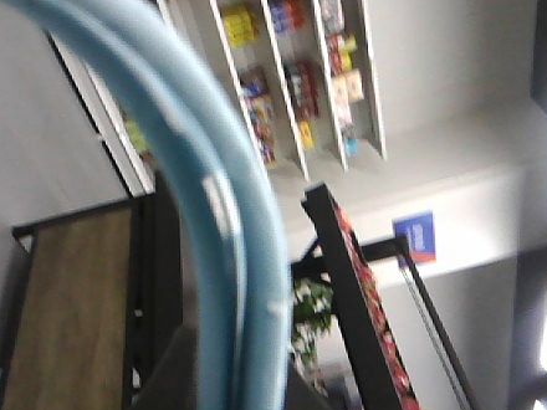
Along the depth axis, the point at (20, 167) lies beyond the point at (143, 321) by 0.8 m.
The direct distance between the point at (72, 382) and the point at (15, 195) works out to 1.1 m.
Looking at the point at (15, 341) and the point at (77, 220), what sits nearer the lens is the point at (15, 341).
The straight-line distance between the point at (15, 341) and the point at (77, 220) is 0.6 m.
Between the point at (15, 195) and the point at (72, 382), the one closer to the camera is the point at (72, 382).
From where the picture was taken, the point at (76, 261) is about 2.3 m away.
